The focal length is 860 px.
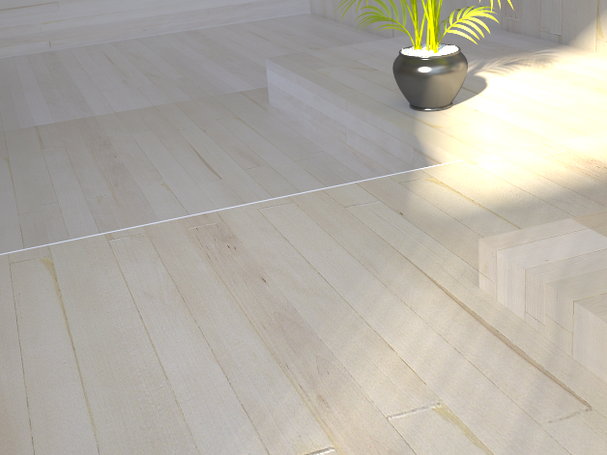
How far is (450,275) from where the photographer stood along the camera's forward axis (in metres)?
2.16

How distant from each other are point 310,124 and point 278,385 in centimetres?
263

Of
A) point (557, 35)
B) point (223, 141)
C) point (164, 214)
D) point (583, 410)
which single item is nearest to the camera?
point (583, 410)

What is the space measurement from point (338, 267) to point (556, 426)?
0.78m

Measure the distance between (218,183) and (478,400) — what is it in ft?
7.11

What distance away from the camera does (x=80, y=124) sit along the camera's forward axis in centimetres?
473

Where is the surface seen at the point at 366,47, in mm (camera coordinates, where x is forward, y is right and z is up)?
(4765, 355, 1007)

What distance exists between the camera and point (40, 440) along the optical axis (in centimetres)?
164

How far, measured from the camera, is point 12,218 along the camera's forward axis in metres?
3.45

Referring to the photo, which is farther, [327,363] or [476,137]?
[476,137]

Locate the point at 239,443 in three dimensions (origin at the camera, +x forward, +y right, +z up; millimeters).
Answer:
(1602, -119, -395)

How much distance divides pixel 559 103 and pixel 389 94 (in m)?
0.73

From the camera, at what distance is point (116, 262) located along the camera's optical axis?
7.75 ft

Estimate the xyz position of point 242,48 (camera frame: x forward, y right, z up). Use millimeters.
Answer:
(6373, -462, 1351)

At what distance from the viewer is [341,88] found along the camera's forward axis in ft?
13.0

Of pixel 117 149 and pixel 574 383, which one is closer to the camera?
pixel 574 383

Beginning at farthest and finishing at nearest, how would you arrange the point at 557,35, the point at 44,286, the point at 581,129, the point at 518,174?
the point at 557,35
the point at 581,129
the point at 518,174
the point at 44,286

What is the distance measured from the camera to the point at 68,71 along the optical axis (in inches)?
240

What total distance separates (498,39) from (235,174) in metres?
1.84

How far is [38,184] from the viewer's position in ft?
12.5

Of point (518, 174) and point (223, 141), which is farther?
point (223, 141)

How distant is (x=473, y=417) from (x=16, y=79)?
16.9 ft

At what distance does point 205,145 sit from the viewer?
13.7 feet
